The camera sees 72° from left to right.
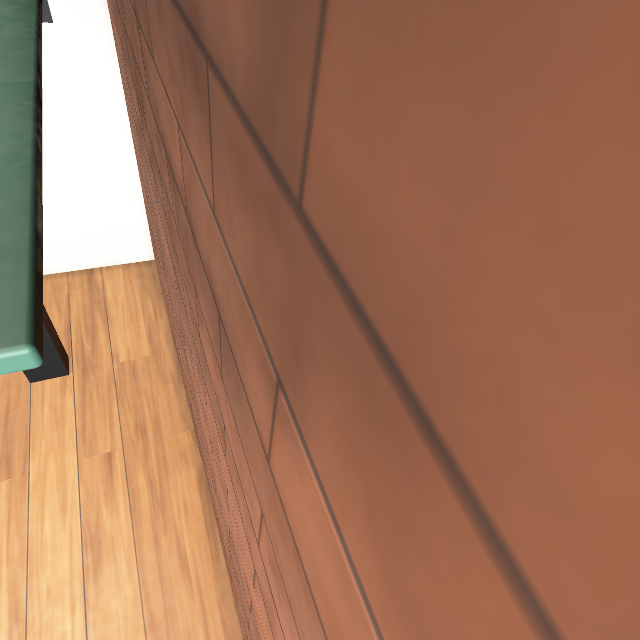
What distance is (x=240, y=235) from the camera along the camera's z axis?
0.776ft

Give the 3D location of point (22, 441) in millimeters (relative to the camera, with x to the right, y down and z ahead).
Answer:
(-998, 407, 1461)

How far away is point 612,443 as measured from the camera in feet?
0.184

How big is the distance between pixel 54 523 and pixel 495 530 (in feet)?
5.227

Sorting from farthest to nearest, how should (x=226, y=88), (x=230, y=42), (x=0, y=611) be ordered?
(x=0, y=611), (x=226, y=88), (x=230, y=42)

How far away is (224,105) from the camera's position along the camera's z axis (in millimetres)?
213

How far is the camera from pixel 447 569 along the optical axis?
0.101m

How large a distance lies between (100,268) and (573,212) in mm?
2259

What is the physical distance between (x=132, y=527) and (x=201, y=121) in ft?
4.580

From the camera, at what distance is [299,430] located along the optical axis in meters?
0.201

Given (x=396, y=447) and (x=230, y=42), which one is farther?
(x=230, y=42)

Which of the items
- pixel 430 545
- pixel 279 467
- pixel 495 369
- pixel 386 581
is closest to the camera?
pixel 495 369

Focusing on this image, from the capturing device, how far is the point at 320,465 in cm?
18.0

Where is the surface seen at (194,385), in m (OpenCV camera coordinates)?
(-0.281, 0.147, 0.974)

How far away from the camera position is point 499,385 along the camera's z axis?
73mm

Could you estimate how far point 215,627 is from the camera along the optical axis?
47.23 inches

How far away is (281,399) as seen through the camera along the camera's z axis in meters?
0.222

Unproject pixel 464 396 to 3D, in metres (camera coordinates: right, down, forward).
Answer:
(0.027, 0.015, 0.083)

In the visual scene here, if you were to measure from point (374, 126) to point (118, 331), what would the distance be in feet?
6.302

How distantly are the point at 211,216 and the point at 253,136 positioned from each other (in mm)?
144

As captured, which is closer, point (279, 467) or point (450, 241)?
point (450, 241)

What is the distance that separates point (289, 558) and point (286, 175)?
0.823ft

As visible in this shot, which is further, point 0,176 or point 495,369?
point 0,176
